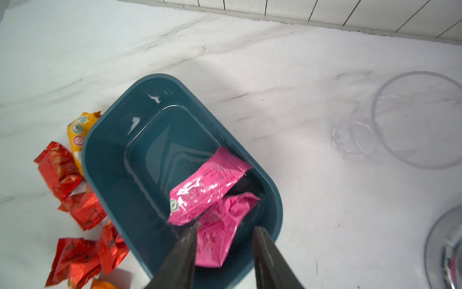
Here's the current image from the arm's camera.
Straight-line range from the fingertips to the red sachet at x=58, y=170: 28.8 cm.
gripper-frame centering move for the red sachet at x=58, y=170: 25.0 cm to the left; 5.0 cm down.
